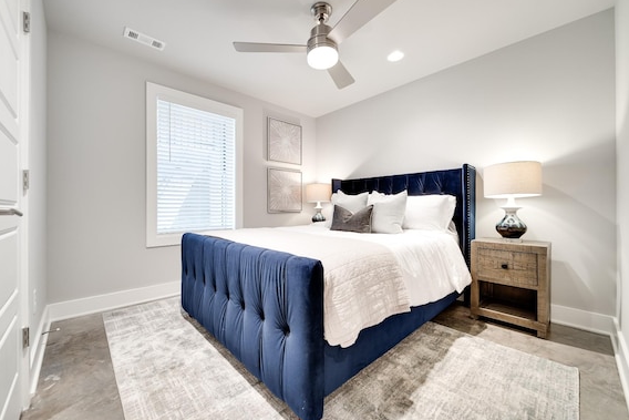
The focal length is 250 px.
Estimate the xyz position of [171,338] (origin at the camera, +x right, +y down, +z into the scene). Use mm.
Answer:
(-1109, 986, 1921)

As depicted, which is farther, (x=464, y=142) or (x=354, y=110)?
(x=354, y=110)

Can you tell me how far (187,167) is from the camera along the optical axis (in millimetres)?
3108

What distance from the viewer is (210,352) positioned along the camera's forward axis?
1735mm

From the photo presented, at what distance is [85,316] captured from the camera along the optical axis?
7.56 feet

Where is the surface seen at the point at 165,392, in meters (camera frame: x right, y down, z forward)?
(-0.82, 0.99, 1.37)

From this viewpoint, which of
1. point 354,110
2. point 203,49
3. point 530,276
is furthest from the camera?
point 354,110

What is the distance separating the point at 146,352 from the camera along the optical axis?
5.67 feet

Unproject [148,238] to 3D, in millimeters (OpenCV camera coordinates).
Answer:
(-1876, 321, 2781)

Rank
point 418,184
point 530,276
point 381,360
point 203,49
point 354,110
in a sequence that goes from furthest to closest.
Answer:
point 354,110
point 418,184
point 203,49
point 530,276
point 381,360

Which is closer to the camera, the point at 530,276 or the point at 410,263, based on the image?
the point at 410,263

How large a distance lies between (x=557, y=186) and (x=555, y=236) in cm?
45

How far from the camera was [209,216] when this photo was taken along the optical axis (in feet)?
11.0

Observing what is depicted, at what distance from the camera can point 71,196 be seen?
7.61 ft

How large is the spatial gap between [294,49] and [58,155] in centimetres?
237

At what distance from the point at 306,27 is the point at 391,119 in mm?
1761

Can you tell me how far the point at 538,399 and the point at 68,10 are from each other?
13.9 feet

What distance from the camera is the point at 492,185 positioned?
7.43 ft

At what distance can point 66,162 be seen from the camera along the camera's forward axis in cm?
229

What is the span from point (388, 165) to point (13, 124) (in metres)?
3.48

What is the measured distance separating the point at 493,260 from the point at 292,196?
2.82 meters

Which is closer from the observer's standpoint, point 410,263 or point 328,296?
point 328,296

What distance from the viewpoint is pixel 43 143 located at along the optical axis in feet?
6.54
